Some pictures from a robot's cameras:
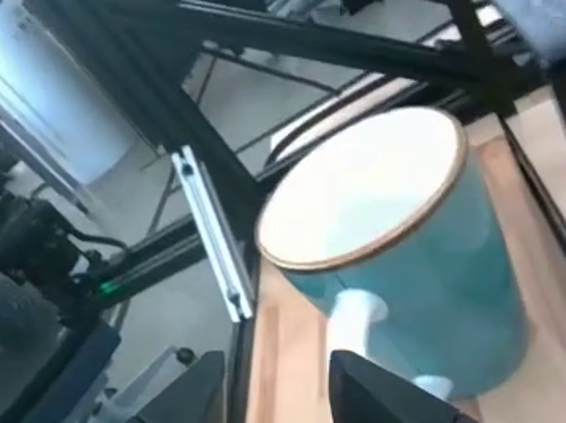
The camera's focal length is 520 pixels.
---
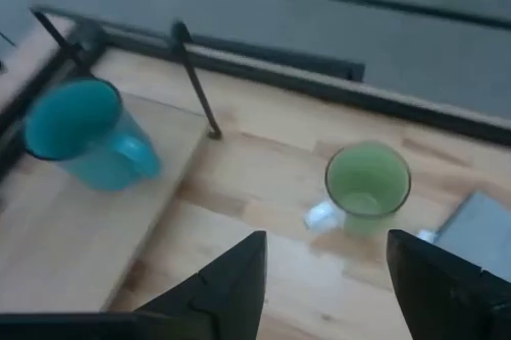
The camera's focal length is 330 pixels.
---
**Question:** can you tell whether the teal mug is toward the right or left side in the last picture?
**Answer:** left

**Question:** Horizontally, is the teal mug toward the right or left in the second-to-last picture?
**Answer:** right

